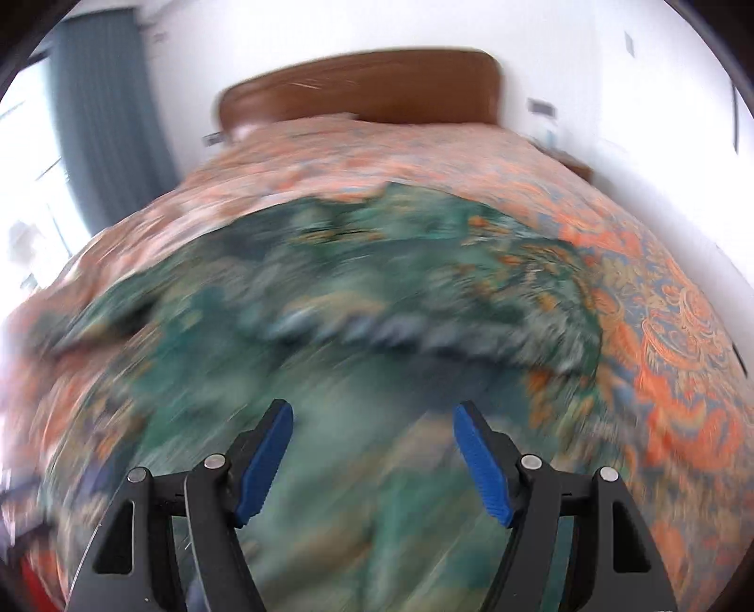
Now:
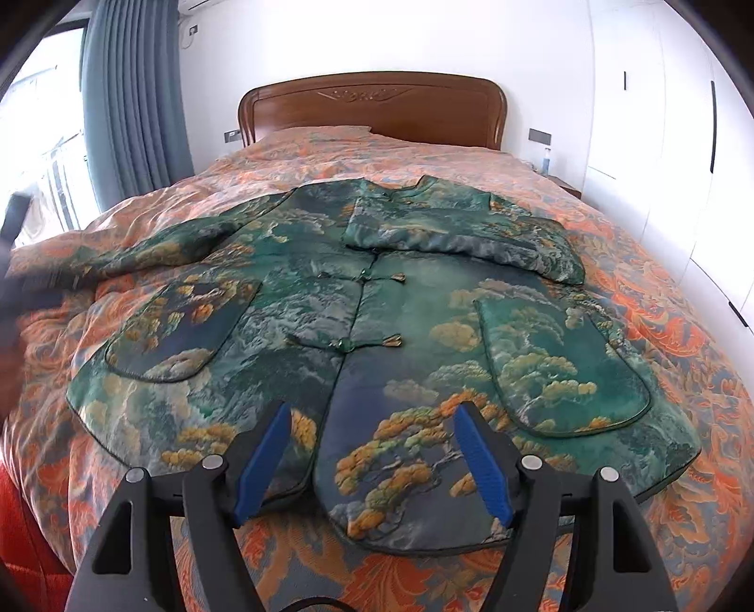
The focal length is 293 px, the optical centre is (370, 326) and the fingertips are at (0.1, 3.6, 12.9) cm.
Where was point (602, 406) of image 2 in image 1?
out of view
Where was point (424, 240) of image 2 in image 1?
[340, 332]
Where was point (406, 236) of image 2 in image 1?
[317, 326]
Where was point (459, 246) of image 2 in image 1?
[395, 337]
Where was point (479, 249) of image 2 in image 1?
[428, 338]
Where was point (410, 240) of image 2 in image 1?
[320, 334]
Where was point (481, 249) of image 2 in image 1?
[432, 338]
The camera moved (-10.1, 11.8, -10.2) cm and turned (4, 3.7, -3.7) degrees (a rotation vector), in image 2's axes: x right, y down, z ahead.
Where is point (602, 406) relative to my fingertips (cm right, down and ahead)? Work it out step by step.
In image 1: out of view, so can't triangulate
Estimated depth ≈ 15.8 cm
Right of the camera ≈ 17.0 cm
Down from the camera ≈ 5.9 cm
From the fingertips = (right, down, depth) - fingertips = (17.0, 5.9, 15.8) - (0.1, 3.6, 12.9) = (16.9, 2.3, 2.9) cm
Would the fingertips close on that exact spot? no
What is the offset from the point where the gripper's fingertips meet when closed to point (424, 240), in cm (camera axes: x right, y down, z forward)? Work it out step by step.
In image 1: (340, 332)
Lens distortion: small
Without the rotation = (340, 332) rotated by (-4, -3.7, 3.7) degrees = (320, 350)
Shift in y = 350 - 240 = 110 px
Pixels from centre = 350 - 326 = 24 px
Depth = (focal length · move down - pixels from centre · move ahead) / shift = (293 · 11.8 - 24 · (-10.2)) / 110 = (3457.4 - (-244.8)) / 110 = 3702.2 / 110 = 33.7 cm
Right of the camera ≈ 6.5 cm
Down from the camera ≈ -10.3 cm
From the fingertips = (right, down, depth) - fingertips = (6.5, -10.3, 33.7) - (0.1, 3.6, 12.9) = (6.4, -13.9, 20.8) cm
Would the fingertips close on that exact spot? no
